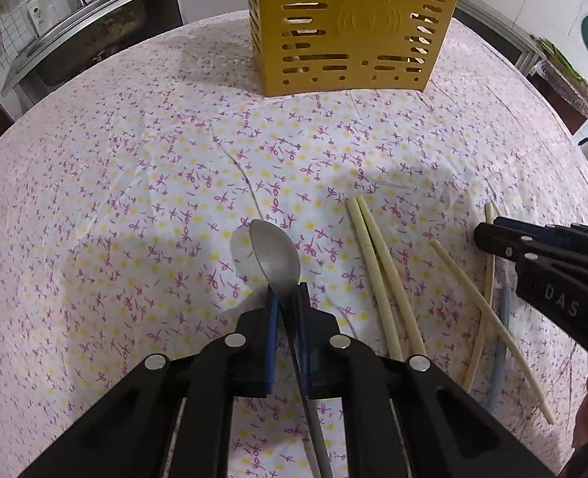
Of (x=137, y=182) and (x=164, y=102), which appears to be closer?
(x=137, y=182)

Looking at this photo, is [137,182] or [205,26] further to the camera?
[205,26]

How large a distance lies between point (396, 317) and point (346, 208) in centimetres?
6.6

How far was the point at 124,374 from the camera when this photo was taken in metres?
0.104

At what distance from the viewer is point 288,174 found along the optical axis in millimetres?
149

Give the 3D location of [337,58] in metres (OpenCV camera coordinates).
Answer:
(0.033, -0.132, 0.153)

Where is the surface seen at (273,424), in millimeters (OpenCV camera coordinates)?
(-9, 92, 103)

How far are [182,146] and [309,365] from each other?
0.503 ft

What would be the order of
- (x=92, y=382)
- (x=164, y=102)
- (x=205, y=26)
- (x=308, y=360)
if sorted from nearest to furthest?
(x=308, y=360), (x=92, y=382), (x=164, y=102), (x=205, y=26)

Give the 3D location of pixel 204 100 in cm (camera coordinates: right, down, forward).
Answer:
(-7.0, -10.8, 17.2)

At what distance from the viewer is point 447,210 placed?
0.147m

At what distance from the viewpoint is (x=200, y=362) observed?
2.61 inches

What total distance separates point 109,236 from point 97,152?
0.082 meters

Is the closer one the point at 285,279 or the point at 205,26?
the point at 285,279

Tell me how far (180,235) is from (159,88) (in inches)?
5.94

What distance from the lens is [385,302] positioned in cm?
12.4

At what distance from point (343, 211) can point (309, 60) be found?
113mm

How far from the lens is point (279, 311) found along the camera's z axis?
11.7cm

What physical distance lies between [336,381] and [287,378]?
0.173 ft

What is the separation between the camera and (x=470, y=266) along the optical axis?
5.30 inches

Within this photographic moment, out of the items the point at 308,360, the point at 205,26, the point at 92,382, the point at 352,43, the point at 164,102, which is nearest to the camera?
the point at 308,360

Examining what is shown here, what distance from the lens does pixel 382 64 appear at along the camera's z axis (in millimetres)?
162

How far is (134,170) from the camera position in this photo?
147 mm
